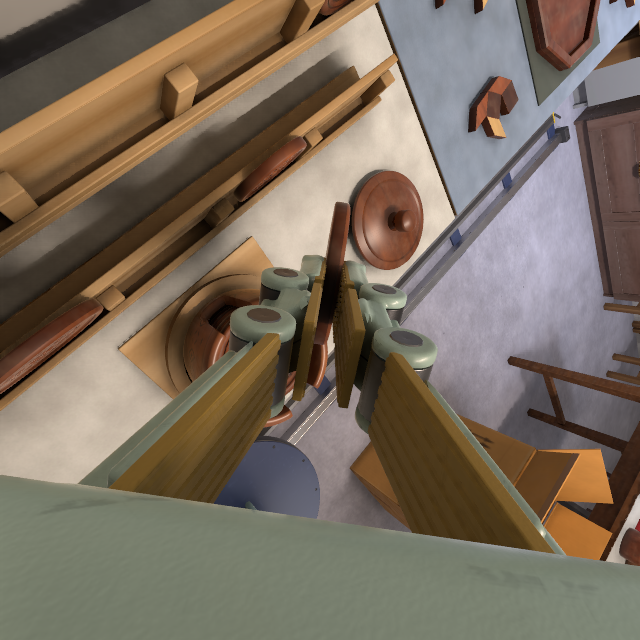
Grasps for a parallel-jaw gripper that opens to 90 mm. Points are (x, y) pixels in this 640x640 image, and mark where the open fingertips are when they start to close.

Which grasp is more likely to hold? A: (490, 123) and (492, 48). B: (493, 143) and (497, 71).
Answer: B

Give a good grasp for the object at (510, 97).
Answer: [[489, 72], [495, 145]]

